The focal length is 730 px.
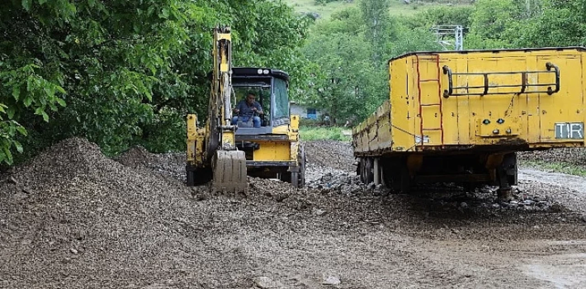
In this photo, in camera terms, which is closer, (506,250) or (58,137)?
(506,250)

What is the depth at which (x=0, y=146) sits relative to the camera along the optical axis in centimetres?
779

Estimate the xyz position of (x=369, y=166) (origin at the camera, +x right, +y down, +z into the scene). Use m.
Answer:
(1.77, 0.50, 16.97)

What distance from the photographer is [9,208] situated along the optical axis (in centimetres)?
841

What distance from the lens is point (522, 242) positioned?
27.9 ft

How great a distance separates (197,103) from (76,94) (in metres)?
7.47

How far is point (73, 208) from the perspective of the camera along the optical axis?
8.45m

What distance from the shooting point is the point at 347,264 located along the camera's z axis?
6.95m

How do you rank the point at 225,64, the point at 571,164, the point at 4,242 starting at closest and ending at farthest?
1. the point at 4,242
2. the point at 225,64
3. the point at 571,164

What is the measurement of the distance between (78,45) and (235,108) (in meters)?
4.22

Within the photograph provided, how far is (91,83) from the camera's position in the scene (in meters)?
11.6

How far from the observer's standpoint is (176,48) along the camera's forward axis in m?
11.7

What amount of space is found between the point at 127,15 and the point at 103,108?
15.6 ft

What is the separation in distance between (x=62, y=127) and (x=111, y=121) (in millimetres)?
2129

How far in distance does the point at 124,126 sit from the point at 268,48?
7308 millimetres

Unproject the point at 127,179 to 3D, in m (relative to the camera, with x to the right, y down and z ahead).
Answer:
(-2.40, 0.51, 10.61)

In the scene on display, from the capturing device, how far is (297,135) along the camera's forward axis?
47.6 feet

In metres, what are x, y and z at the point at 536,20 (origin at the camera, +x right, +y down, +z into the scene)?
(9.84, -5.02, 29.62)

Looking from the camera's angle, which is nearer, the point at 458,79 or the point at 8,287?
the point at 8,287

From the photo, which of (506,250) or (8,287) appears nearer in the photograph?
(8,287)

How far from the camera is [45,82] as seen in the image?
325 inches

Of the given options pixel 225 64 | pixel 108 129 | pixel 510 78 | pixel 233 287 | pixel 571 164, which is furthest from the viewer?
pixel 571 164

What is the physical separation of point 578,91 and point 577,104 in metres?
0.17
